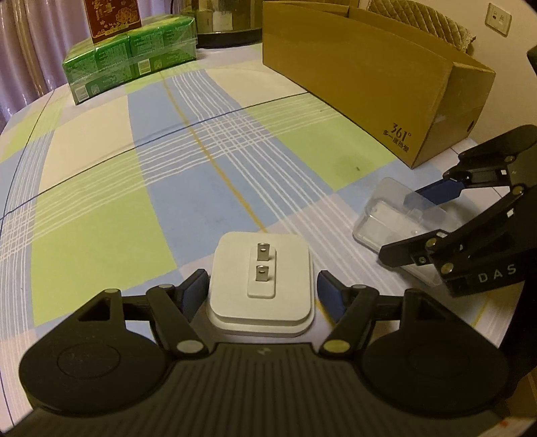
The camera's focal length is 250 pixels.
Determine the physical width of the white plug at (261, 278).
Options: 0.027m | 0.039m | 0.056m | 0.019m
0.056m
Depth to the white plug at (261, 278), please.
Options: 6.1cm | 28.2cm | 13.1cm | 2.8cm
13.1cm
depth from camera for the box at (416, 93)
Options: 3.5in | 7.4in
7.4in
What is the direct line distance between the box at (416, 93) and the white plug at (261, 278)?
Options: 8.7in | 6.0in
8.7in
